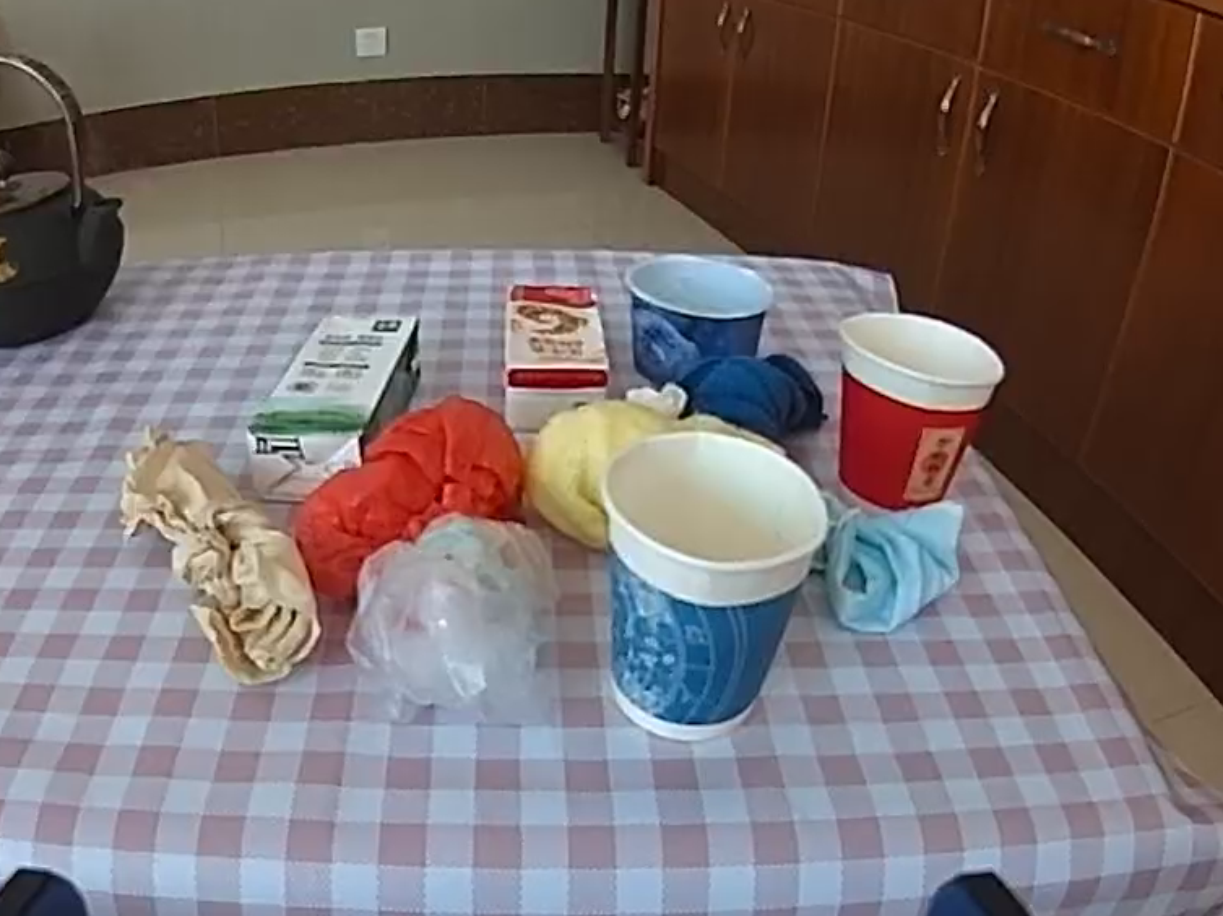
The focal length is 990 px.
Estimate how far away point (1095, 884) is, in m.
0.296
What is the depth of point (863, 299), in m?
0.648
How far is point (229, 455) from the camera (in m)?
0.481
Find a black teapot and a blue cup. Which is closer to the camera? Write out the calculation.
Black teapot: at (15, 260), depth ≈ 54.0 cm
Blue cup: at (718, 523), depth ≈ 31.2 cm
Depths: 31.2 < 54.0
Closer: blue cup
